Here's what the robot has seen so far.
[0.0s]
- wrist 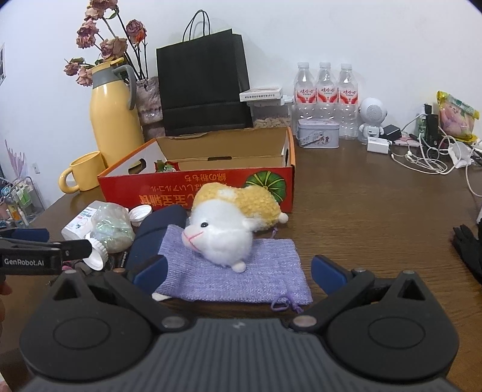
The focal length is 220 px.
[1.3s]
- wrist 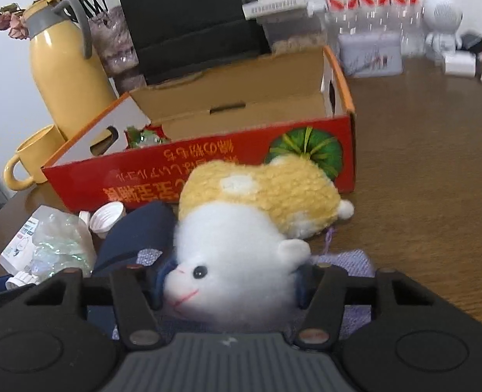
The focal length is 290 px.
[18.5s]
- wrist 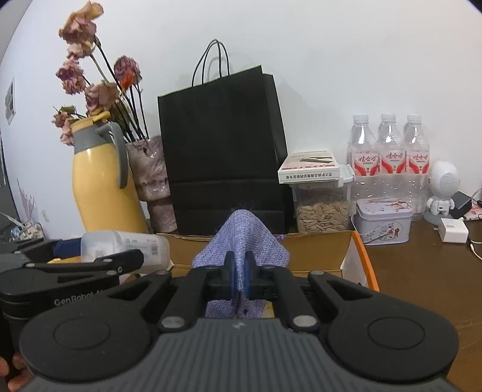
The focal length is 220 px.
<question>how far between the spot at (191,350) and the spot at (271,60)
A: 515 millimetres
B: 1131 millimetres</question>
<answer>A</answer>
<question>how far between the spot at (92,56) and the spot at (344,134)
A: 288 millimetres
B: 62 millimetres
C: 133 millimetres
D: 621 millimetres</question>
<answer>D</answer>
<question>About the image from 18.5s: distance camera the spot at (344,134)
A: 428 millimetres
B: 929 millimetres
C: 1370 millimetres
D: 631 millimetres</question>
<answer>A</answer>
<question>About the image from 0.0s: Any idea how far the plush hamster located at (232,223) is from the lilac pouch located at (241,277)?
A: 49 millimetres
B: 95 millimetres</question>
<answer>A</answer>
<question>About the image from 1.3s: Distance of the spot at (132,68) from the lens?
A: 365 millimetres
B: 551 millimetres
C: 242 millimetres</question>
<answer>B</answer>
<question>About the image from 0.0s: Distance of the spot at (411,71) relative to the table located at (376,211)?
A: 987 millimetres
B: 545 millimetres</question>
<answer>B</answer>
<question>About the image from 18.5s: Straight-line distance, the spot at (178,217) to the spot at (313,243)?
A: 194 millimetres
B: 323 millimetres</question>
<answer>B</answer>
